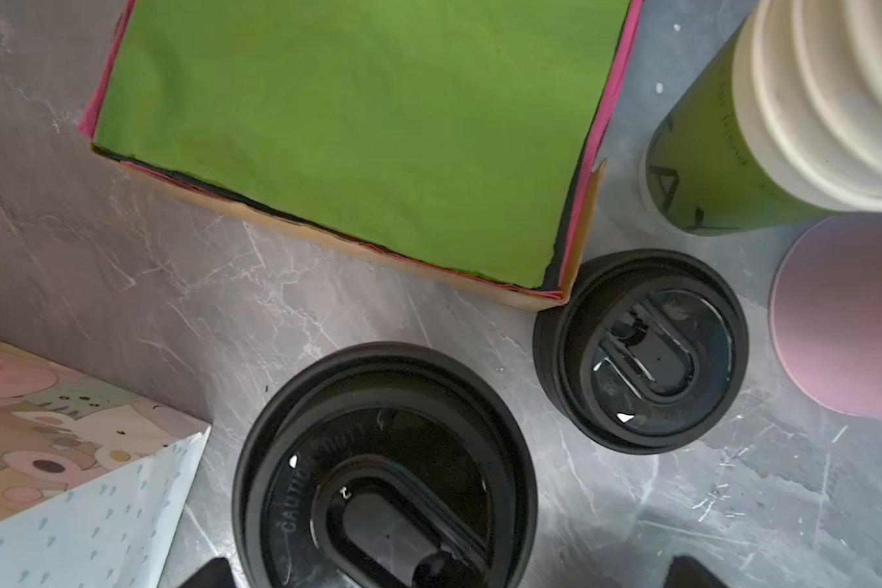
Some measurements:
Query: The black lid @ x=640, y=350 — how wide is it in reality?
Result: 8.3 centimeters
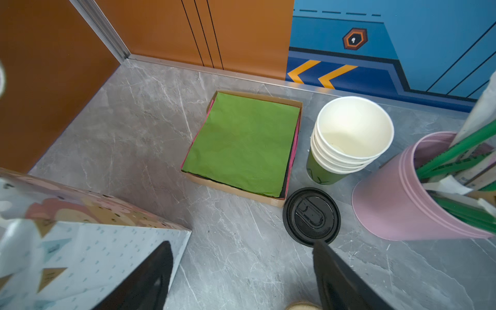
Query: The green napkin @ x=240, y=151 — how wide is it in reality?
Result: 20.1 centimeters
